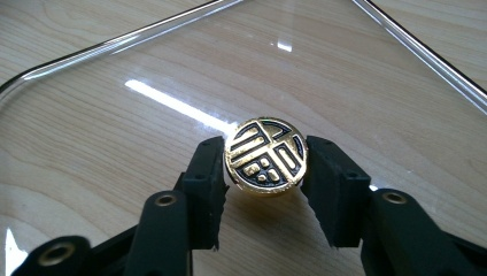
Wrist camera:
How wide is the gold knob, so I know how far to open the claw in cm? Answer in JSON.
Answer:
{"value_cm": 2.9}
